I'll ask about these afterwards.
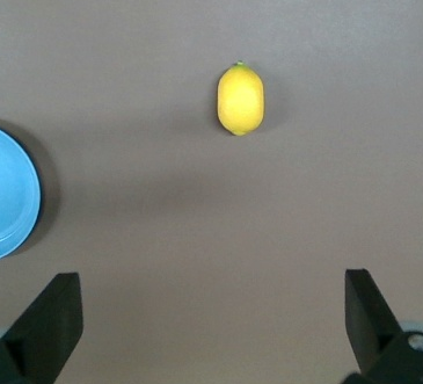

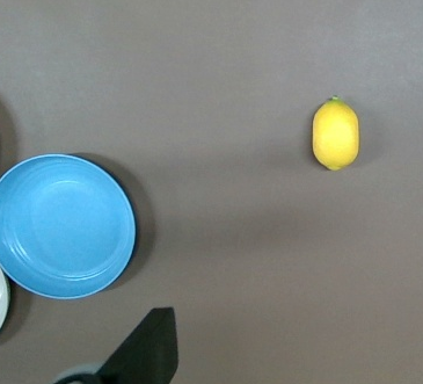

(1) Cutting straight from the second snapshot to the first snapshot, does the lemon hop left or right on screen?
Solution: left
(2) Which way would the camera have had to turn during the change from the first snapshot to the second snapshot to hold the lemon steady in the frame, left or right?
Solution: right
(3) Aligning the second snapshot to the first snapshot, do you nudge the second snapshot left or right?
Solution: left
